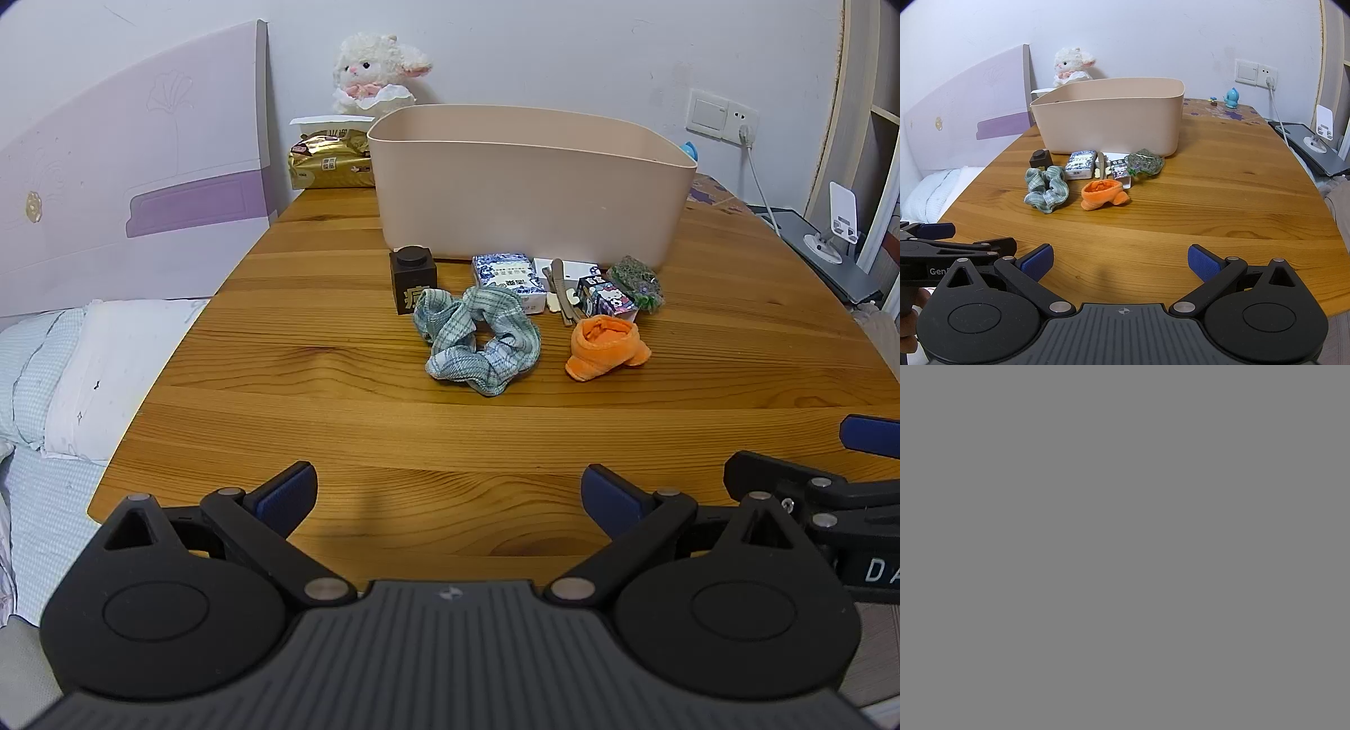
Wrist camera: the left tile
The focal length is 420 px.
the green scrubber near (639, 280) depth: 31.7 cm
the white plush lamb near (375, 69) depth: 51.8 cm
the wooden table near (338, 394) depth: 26.9 cm
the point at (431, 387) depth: 27.3 cm
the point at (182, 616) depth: 4.5 cm
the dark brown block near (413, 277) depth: 30.6 cm
